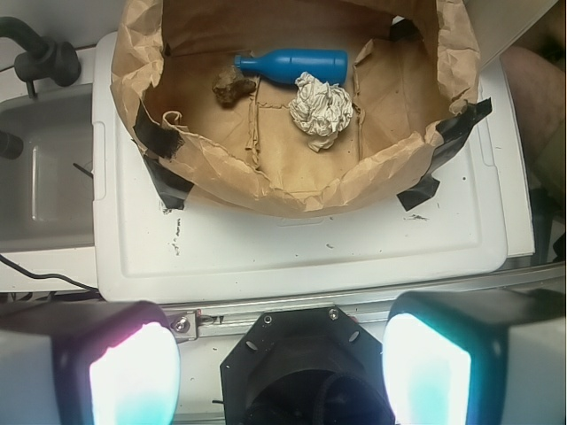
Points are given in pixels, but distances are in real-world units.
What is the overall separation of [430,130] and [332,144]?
0.126 metres

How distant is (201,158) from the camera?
16.7cm

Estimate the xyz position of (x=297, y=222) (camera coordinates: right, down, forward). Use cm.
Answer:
(2.7, 0.6, 28.3)

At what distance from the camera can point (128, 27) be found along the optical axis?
18.4 cm

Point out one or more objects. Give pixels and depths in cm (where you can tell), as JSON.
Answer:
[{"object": "metal rail", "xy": [265, 307]}, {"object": "white moulded basin", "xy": [44, 168], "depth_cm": 32.0}]

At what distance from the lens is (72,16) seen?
0.282 metres

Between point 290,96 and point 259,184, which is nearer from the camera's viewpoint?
point 259,184

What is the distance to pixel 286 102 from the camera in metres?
0.291

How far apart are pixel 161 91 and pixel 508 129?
36.3cm

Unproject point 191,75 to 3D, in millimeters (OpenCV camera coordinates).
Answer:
(-79, -144, 293)

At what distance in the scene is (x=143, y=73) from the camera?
0.603 ft

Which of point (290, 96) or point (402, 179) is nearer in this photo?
point (402, 179)

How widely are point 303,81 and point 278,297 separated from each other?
201 mm

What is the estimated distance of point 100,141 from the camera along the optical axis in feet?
0.970

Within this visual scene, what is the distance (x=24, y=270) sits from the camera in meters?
0.300

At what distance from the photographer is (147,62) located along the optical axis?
188 mm

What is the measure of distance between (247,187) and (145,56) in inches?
4.51

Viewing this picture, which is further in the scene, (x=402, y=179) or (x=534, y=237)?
(x=534, y=237)
